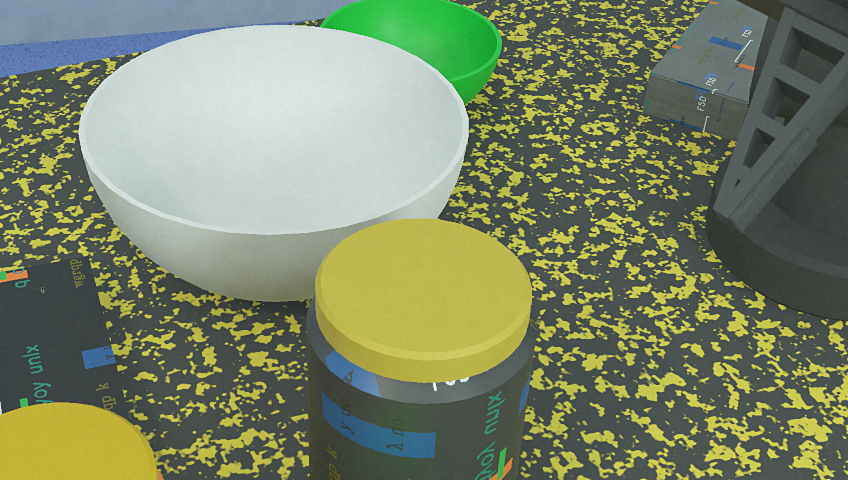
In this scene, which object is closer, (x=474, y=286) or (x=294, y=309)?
(x=474, y=286)

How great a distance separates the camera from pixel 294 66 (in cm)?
68.2

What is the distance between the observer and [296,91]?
2.254 feet

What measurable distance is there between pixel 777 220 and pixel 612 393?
14.0 centimetres

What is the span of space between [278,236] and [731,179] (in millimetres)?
290

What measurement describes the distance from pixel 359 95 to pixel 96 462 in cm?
35.1

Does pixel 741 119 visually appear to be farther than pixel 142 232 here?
Yes

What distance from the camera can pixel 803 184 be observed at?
2.017ft

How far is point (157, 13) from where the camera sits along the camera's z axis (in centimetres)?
260.9

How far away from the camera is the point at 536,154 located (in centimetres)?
72.9

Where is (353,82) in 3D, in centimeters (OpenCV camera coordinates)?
(-4.0, -9.0, 67.9)

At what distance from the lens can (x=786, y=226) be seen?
62.4 cm

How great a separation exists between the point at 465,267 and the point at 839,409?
0.745 ft

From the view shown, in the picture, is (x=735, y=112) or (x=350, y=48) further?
(x=735, y=112)

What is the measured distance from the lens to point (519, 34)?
84.9 centimetres

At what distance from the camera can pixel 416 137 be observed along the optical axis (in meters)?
0.658

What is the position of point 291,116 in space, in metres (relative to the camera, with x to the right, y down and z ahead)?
(-0.077, -0.071, 0.689)
